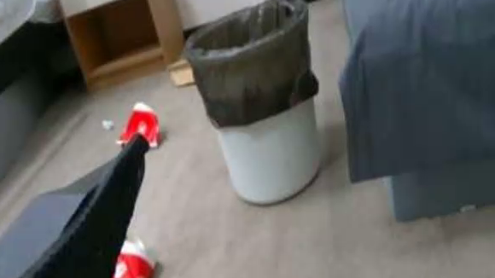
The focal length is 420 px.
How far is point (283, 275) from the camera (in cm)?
70.2
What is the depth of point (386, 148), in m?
0.599
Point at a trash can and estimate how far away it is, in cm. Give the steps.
Position in the image: (250, 58)
Edges: (212, 123), (318, 84)
Apparent span = √((318 − 212)² + (123 − 84)²) = 113 px
Actual span ≈ 21.1 cm
Distance = focal length × actual span ÷ apparent span = 420 × 21.1 ÷ 113 = 78.4 cm
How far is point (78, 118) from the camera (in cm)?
162.4
